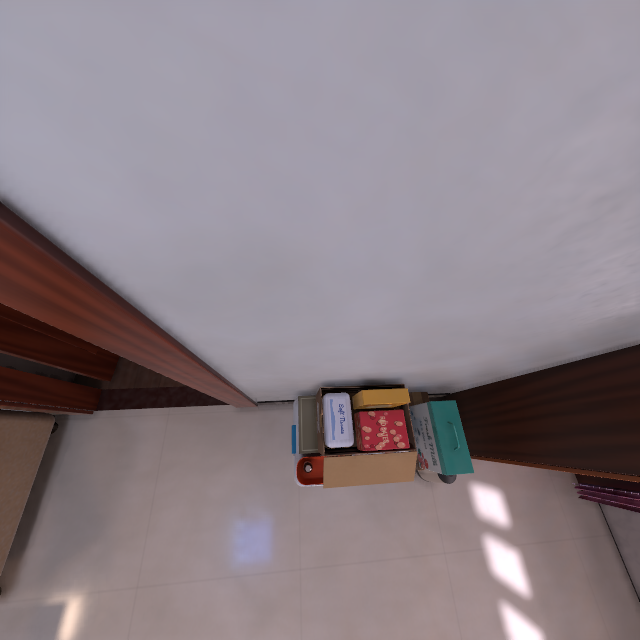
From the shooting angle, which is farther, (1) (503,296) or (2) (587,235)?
(1) (503,296)

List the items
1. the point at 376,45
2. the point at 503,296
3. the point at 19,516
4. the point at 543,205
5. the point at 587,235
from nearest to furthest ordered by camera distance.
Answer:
the point at 376,45 < the point at 543,205 < the point at 587,235 < the point at 503,296 < the point at 19,516

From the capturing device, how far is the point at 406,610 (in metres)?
1.207

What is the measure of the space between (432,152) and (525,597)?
2094mm

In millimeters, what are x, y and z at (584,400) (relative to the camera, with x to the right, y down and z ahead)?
(876, 267, 833)

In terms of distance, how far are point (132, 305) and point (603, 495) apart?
219.0 cm

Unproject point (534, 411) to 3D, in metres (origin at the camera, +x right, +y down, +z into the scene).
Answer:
(0.860, 0.367, 1.008)

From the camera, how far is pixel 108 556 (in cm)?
119.5

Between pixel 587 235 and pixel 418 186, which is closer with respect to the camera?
pixel 418 186

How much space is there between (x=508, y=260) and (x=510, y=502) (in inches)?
70.68

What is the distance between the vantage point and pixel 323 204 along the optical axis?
0.219m

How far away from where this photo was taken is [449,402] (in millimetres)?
1071

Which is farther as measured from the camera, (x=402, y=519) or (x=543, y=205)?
(x=402, y=519)

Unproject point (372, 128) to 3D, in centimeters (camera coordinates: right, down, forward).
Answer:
(3.5, -12.7, 16.6)

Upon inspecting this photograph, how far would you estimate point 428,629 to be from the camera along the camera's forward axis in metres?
1.186

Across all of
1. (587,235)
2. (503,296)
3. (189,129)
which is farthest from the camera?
(503,296)

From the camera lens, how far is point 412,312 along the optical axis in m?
0.436

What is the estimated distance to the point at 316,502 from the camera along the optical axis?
53.27 inches

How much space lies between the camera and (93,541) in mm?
1212

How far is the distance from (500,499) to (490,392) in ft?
2.372

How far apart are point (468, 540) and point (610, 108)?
1.866 metres

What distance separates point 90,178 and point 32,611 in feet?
6.508

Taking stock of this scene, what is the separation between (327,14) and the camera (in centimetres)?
12.0
